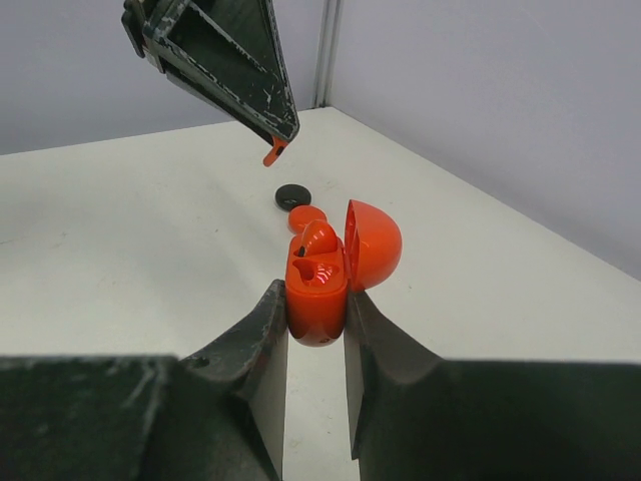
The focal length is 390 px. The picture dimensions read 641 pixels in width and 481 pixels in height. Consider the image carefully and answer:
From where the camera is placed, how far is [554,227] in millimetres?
603

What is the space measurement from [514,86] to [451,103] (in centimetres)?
11.3

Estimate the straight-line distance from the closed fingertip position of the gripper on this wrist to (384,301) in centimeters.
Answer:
27.9

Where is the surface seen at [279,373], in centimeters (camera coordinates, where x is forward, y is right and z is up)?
(10.6, -1.2, -3.6)

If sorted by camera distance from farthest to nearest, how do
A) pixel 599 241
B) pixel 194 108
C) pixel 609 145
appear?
pixel 194 108, pixel 599 241, pixel 609 145

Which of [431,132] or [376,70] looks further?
[376,70]

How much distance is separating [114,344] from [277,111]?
250 millimetres

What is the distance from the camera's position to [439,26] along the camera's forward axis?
651 mm

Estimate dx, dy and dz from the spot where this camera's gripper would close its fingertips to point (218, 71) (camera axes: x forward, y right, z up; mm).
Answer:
(47, -51, 104)

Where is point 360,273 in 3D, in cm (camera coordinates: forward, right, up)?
(11.7, 1.1, -0.9)

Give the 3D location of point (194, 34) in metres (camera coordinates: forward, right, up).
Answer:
(0.189, -0.062, 0.102)

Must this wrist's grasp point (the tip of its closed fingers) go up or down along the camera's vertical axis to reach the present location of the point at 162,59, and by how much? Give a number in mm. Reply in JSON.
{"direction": "up", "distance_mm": 115}

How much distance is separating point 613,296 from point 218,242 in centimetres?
48.7

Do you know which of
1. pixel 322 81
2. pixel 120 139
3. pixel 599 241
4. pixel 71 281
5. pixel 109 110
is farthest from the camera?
pixel 322 81

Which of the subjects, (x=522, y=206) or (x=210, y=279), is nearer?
(x=210, y=279)

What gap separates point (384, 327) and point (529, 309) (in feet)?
1.339

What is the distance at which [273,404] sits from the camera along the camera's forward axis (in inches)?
3.74

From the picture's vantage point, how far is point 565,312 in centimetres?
44.4

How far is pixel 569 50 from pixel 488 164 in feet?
0.639

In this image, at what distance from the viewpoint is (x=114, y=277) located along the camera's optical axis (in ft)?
1.274

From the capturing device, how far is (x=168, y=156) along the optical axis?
59.3 centimetres

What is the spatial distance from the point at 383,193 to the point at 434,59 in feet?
0.908

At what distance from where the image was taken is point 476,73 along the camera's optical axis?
0.626 metres

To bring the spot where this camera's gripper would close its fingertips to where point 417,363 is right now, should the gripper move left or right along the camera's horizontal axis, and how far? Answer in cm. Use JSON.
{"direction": "right", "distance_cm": 1.9}

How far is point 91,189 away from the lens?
0.499 m

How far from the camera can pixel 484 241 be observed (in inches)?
21.00
